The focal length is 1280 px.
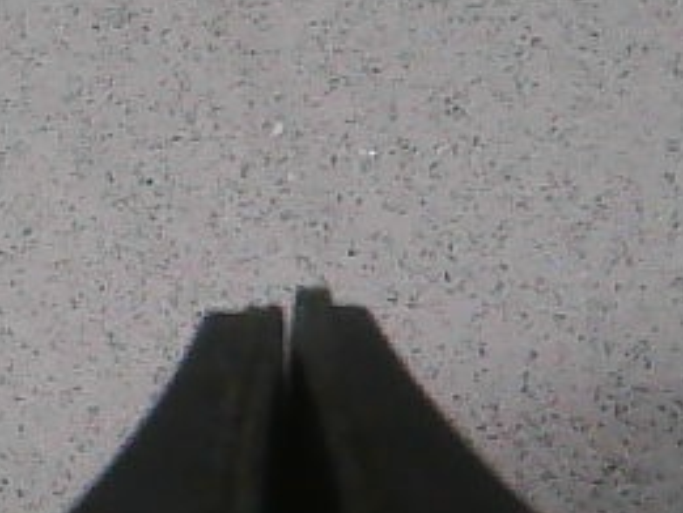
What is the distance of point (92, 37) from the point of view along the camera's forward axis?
1.559 ft

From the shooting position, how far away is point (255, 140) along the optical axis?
44.1 cm

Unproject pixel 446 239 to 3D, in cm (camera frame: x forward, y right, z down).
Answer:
(41.0, 3.3, -0.6)

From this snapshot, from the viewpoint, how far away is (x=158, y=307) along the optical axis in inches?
16.84

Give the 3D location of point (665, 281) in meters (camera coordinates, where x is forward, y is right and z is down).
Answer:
(0.387, 0.095, 0.007)

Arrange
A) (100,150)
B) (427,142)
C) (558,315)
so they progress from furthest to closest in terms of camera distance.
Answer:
1. (100,150)
2. (427,142)
3. (558,315)

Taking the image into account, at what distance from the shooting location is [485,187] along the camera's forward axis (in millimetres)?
413

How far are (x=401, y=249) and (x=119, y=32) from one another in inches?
5.68

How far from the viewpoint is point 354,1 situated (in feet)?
1.479

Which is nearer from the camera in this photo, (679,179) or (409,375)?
(409,375)

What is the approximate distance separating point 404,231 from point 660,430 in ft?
0.320

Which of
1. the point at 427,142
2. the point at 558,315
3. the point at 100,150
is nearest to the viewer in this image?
the point at 558,315

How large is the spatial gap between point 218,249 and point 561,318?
4.52 inches

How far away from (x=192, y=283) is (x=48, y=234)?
0.197 ft

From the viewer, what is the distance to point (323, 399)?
103 millimetres

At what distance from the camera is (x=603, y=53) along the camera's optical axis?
418 millimetres

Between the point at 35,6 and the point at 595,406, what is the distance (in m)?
0.261

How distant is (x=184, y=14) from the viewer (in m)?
0.468

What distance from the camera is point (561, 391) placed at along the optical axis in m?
0.384

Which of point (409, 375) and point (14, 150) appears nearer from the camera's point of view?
point (409, 375)

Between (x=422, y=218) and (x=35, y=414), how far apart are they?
0.465 feet

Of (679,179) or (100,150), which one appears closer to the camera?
(679,179)

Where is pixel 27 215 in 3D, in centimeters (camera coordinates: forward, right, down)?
(45.4, -11.2, -1.4)
